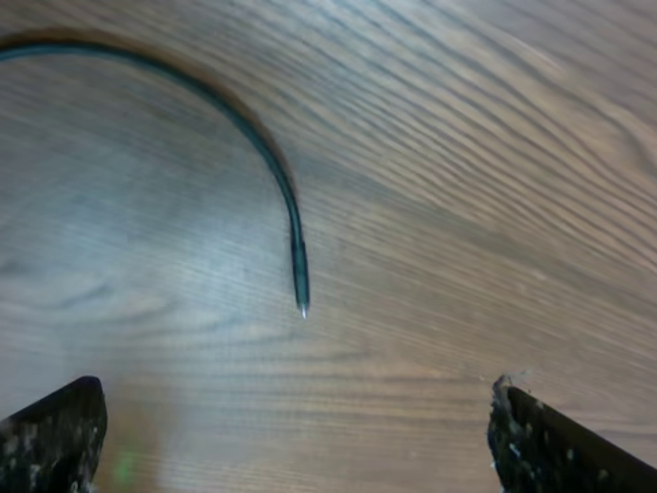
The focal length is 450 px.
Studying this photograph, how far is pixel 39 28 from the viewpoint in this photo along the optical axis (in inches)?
5.39

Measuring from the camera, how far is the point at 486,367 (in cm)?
27.9

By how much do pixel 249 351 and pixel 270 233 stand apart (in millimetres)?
73

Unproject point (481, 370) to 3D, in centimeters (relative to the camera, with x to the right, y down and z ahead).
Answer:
(9.4, 7.7, 27.9)

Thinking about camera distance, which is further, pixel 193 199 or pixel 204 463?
pixel 204 463

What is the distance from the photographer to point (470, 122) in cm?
18.5

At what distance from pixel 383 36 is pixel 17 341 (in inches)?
8.28

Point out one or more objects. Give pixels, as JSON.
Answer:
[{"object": "loose cable", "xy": [300, 263]}]

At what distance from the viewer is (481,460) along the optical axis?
34.3cm

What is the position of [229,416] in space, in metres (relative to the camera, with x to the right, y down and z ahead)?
(-0.059, 0.101, 0.259)

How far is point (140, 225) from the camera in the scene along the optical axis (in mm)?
181

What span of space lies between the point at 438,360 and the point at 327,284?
0.313ft

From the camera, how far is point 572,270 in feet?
0.805

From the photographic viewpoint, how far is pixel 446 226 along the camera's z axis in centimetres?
21.2

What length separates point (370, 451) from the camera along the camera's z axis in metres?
0.307

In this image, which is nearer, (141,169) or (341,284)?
(141,169)

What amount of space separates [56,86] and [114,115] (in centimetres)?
2.0
